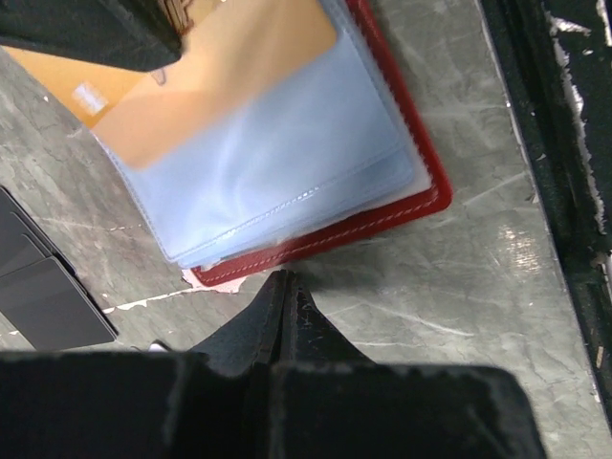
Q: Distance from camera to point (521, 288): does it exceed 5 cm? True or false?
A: true
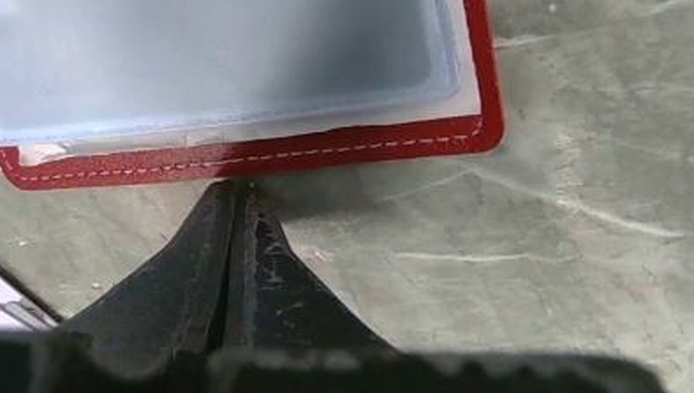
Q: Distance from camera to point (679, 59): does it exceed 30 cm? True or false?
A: false
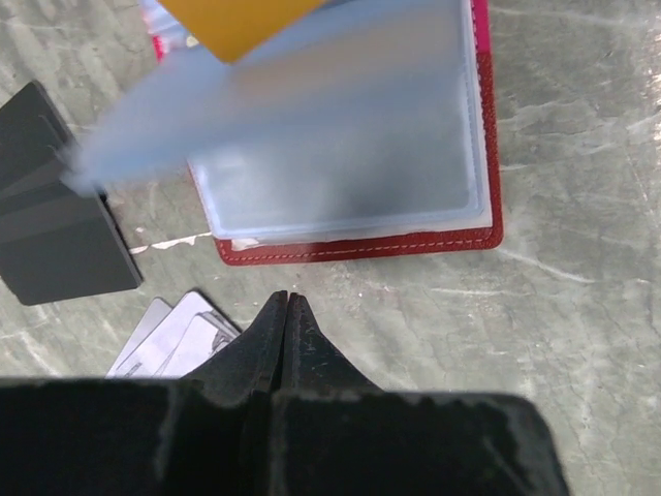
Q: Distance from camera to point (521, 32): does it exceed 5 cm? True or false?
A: true
